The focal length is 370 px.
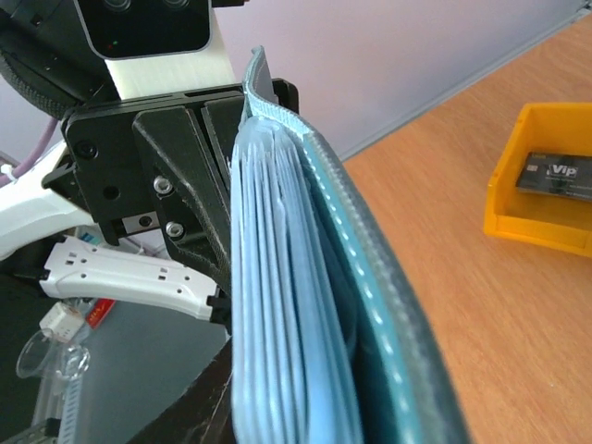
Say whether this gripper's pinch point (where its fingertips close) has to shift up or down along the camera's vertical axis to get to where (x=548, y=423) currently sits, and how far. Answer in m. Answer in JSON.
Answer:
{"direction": "down", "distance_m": 0.168}

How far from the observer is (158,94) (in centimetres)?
14.9

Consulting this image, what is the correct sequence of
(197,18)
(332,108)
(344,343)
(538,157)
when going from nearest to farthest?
(344,343), (197,18), (538,157), (332,108)

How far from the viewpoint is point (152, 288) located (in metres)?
0.430

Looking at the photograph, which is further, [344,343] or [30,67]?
[30,67]

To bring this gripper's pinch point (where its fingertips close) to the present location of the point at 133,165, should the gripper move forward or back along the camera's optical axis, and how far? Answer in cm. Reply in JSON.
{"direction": "forward", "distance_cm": 5.2}

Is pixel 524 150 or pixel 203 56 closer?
pixel 203 56

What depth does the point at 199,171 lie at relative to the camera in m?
0.119

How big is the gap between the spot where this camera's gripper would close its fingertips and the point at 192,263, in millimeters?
64

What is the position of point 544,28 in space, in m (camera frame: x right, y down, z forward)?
(0.473, -0.360, 0.679)

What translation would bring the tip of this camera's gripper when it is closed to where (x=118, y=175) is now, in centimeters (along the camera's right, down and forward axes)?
(-7.3, -5.2, 5.4)

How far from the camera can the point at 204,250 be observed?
14.1 centimetres

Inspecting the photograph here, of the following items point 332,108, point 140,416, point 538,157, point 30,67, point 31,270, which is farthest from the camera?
point 332,108

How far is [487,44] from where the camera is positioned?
2.213 feet

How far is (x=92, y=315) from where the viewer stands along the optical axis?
782 millimetres

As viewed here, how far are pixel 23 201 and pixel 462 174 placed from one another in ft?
1.799

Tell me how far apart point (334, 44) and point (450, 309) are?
0.455 metres

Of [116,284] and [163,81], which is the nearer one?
[163,81]

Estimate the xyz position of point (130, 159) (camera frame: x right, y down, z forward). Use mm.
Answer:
(-65, -24, 146)

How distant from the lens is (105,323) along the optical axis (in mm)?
765

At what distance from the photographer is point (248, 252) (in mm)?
66

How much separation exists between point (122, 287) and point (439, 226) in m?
0.431

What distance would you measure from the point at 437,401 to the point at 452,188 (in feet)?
1.817

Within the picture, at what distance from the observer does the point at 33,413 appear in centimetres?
71.8

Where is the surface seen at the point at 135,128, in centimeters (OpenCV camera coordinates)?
(-5.7, -3.3, 13.0)

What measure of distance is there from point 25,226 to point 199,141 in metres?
0.279

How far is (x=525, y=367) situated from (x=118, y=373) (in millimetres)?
650
